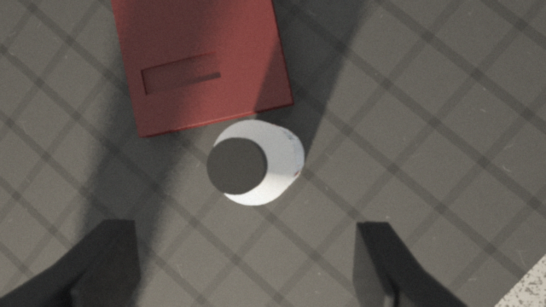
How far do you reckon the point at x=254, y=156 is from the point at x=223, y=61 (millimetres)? 150 millimetres.
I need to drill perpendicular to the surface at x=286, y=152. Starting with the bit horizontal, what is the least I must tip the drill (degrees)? 25°.
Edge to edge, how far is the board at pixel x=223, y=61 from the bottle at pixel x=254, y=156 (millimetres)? 13 millimetres.
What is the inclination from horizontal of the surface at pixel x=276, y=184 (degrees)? 64°.
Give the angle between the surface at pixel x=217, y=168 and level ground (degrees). 0°.
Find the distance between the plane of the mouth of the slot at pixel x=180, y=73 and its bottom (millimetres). 3 millimetres.
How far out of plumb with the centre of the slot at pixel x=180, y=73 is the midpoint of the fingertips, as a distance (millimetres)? 135 millimetres.
